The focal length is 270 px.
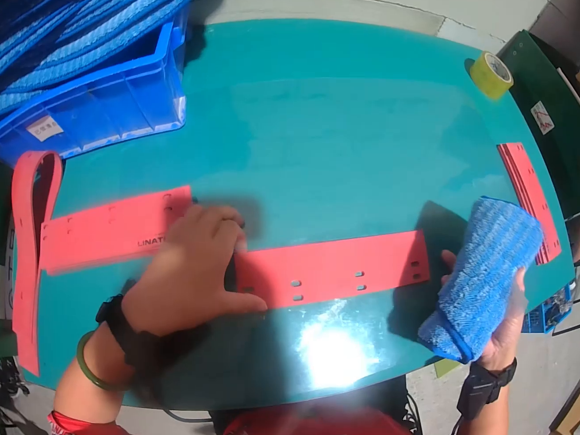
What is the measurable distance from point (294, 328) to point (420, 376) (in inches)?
39.85

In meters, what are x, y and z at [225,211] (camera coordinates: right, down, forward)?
(-0.063, -0.005, 0.262)

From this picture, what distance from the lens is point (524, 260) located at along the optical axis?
0.608 feet

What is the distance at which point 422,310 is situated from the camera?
0.283 metres

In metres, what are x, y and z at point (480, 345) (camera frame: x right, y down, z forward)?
(0.173, 0.119, 0.183)

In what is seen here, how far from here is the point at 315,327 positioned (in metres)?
0.271

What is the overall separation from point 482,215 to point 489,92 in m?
0.417

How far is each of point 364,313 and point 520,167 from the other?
380 millimetres

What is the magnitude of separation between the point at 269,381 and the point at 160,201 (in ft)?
0.737

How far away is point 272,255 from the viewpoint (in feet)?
0.923

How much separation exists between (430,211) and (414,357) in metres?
0.186

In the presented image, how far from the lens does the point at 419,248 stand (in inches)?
11.76

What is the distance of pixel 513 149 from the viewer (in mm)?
353

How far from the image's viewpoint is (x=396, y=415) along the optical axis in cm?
37.5

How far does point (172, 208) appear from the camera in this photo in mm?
271

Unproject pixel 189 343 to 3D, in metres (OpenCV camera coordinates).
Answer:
(-0.108, 0.133, 0.253)

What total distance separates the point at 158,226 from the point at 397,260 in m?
0.266

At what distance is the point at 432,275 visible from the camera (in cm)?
29.5
